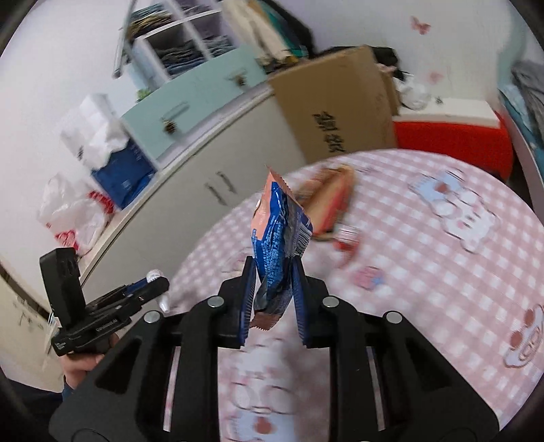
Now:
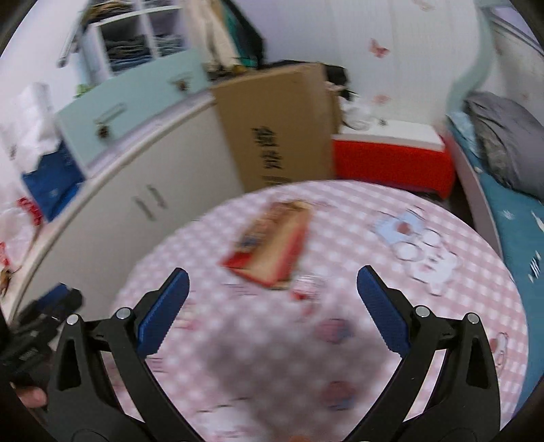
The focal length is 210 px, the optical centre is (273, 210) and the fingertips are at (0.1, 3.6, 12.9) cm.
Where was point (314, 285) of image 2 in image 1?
[354, 234]
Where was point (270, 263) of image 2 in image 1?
[317, 216]
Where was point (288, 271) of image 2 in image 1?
[332, 223]
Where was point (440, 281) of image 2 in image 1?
[476, 238]
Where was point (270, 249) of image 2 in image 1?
[317, 205]
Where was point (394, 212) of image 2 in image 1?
[433, 174]
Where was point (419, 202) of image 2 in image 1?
[459, 165]
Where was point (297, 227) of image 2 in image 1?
[342, 187]
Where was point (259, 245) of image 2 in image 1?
[308, 201]
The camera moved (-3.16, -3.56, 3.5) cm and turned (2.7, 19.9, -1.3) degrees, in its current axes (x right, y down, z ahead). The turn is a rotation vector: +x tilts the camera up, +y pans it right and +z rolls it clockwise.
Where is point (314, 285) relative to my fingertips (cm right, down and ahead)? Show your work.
Match in image 1: (354, 234)
Lens distortion: small
Without the rotation = (354, 234) rotated by (-2.7, -19.9, 1.3) degrees = (277, 243)
Parallax in y = 243 − 285 = -42 px
Pixels from centre = 243 − 210 = 33 px
Depth = (focal length × move down − pixels from centre × move ahead) / parallax = (210 × (-3.56) − 33 × 3.5) / (-42) = (-747.6 − 115.5) / (-42) = -863.1 / (-42) = 20.6 cm
Right of the camera ≈ 4.2 cm
Down from the camera ≈ 7.8 cm
From the fingertips = (right, down, depth) − fingertips = (4.2, 7.8, 20.6) − (0.1, 3.6, 12.9) = (4.1, 4.2, 7.7) cm
Between the fingers? no
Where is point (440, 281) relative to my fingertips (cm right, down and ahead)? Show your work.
Match in image 1: (476, 238)
Lens distortion: too large to triangulate
Depth by eye ≈ 16.5 cm
Right of the camera ≈ 18.1 cm
Down from the camera ≈ 7.7 cm
From the fingertips = (right, down, depth) − fingertips = (18.1, 7.7, 16.5) − (0.1, 3.6, 12.9) = (18.0, 4.1, 3.6) cm
Between the fingers? no
